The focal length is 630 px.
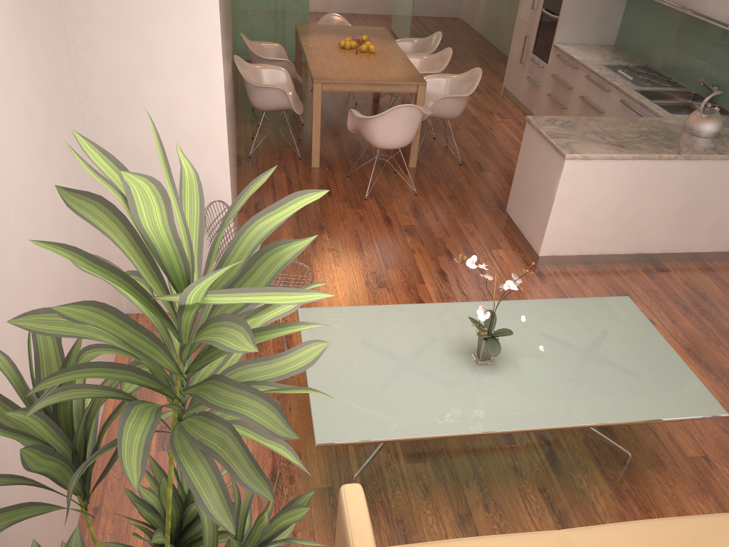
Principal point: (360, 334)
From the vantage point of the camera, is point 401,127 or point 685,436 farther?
point 401,127

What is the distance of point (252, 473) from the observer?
3.91 ft

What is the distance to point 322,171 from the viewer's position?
5941 mm

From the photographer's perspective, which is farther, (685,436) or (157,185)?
(685,436)

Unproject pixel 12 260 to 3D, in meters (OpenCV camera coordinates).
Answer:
(-1.20, -0.26, 2.17)

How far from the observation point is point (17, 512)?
1454mm

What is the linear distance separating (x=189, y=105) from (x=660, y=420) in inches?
109

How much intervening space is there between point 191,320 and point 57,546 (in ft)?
5.92

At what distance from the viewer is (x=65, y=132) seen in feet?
9.42

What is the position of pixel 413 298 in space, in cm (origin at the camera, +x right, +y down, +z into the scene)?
(38, -25, 437)

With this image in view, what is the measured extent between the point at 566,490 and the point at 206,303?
2.54 metres

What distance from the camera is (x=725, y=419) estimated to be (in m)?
3.62

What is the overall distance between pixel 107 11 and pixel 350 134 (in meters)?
3.98

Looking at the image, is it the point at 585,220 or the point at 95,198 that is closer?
the point at 95,198

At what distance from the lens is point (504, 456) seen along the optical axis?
10.8 ft

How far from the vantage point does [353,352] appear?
298cm

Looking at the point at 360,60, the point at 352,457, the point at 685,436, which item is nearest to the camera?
the point at 352,457

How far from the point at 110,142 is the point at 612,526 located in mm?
3046

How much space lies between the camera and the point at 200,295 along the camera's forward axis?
110cm

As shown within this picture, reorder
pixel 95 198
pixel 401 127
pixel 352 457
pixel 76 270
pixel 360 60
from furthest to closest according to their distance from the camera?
pixel 360 60 → pixel 401 127 → pixel 352 457 → pixel 76 270 → pixel 95 198

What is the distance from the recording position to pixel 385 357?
2971mm

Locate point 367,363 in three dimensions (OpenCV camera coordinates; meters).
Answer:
(0.04, 0.14, 2.93)

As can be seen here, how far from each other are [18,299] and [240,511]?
4.08 ft
